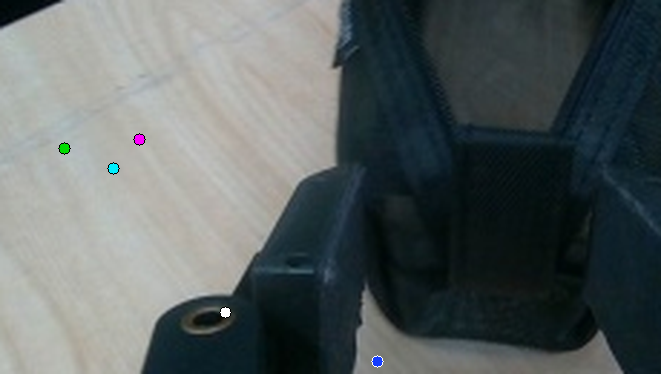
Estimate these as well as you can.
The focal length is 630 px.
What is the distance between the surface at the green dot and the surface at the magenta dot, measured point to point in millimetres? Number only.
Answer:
26
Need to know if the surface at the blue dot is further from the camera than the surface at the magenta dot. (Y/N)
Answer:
N
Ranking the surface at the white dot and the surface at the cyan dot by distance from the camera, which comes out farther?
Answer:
surface at the cyan dot
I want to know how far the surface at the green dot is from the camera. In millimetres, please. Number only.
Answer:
234
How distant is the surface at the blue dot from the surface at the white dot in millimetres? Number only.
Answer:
97
